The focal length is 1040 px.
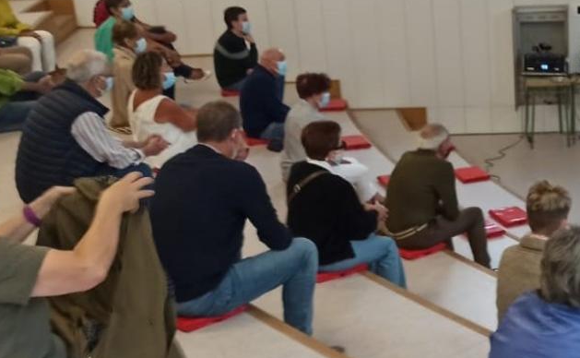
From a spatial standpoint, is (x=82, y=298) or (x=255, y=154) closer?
(x=82, y=298)

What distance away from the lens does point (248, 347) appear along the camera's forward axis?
15.0ft

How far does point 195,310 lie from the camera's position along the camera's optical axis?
4.77 metres

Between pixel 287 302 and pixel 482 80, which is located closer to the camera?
pixel 287 302

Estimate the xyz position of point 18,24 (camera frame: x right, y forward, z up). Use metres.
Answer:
(-2.43, 9.60, 1.38)

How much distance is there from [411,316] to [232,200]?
127cm

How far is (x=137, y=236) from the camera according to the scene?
338 centimetres

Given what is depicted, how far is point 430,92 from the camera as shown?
11.3 m

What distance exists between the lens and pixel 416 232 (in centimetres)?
672

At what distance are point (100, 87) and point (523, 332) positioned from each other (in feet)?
10.6

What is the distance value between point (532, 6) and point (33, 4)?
209 inches

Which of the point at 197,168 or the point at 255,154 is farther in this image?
the point at 255,154

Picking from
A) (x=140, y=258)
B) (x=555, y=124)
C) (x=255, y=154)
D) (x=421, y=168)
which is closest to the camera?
(x=140, y=258)

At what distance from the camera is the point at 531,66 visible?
10671mm

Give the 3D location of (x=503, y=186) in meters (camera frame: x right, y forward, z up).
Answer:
(1.95, 9.41, -0.07)

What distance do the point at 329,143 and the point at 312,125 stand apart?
0.46ft

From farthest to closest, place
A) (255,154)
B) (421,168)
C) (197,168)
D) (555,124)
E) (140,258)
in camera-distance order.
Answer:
(555,124)
(255,154)
(421,168)
(197,168)
(140,258)

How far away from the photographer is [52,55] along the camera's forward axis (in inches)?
369

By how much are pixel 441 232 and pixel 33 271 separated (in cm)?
409

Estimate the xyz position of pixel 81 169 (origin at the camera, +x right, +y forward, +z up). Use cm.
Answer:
(-109, 555, 5)

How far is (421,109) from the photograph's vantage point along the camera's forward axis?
11.2 m

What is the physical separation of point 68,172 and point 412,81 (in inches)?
251

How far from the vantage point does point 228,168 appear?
4701mm
